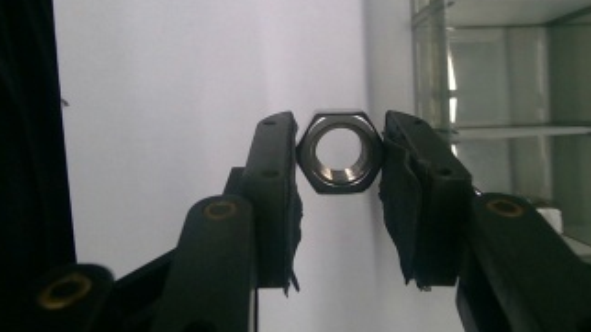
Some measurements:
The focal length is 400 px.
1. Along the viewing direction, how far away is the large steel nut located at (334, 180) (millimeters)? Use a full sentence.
From where the picture was taken, the large steel nut located at (334, 180) is about 86 millimeters away.
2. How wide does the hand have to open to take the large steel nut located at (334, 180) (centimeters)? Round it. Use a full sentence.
From the image, the width of the large steel nut located at (334, 180) is estimated at 2 centimeters.
